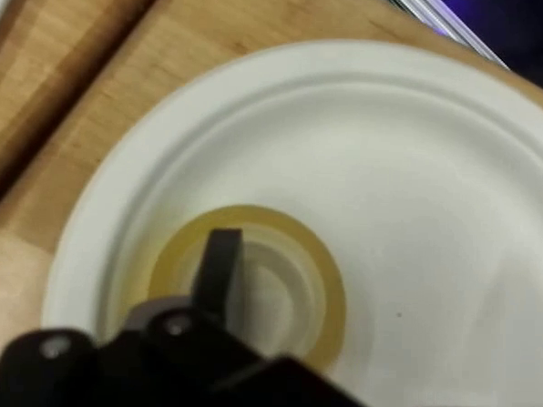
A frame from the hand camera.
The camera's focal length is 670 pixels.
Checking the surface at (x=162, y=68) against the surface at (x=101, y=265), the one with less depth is the surface at (x=101, y=265).
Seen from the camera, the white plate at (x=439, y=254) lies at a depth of 17.9 cm.
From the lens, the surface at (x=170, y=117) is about 16.6 cm away.
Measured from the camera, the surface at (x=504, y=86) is 18.3 cm away.
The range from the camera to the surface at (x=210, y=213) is 16.7 cm.
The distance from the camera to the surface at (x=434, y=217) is 18.2 cm.
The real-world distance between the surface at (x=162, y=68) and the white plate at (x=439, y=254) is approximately 9.5 cm.
